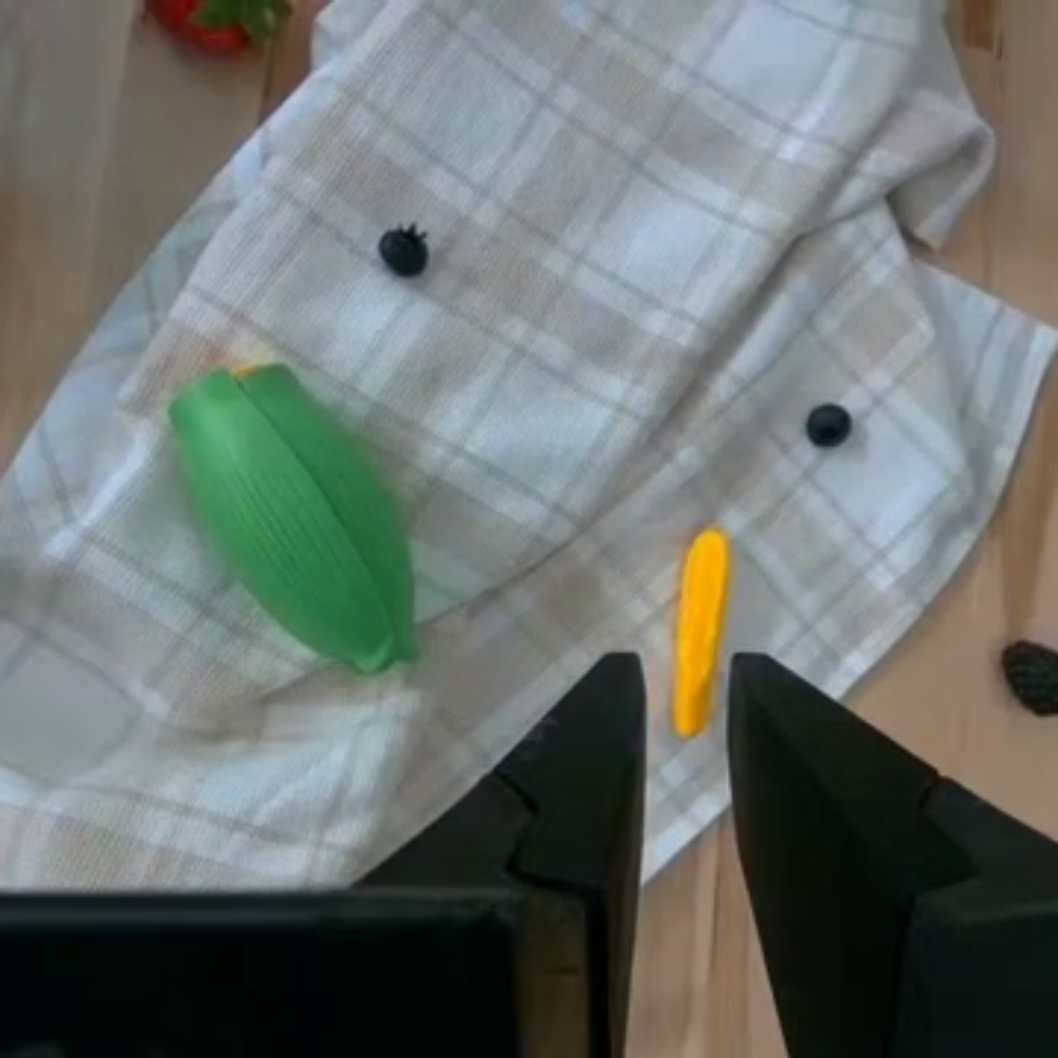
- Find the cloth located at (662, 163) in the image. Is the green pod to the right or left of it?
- left
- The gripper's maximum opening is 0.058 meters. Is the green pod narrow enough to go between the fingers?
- yep
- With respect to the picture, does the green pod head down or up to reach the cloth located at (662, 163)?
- up
